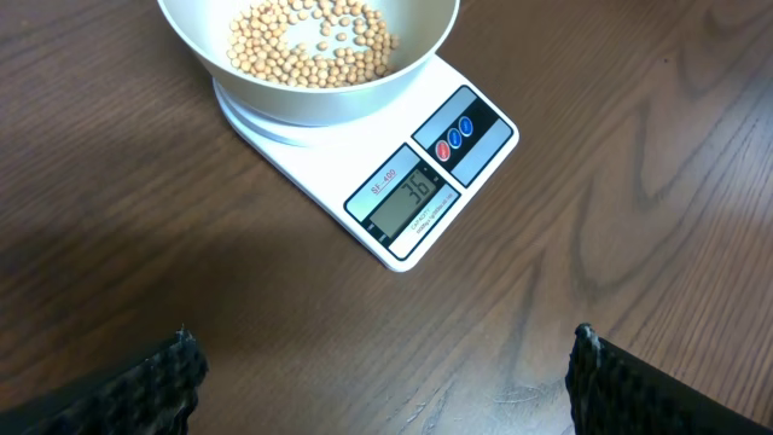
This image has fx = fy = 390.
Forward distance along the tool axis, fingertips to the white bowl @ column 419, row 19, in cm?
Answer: The white bowl @ column 419, row 19 is 21.7cm ahead.
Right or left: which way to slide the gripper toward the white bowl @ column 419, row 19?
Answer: Pretty sure it's right.
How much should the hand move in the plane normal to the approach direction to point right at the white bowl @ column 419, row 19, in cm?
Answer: Move 2.0cm to the right and 7.6cm up.
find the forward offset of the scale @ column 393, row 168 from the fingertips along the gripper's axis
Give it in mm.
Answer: Around 190mm to go.
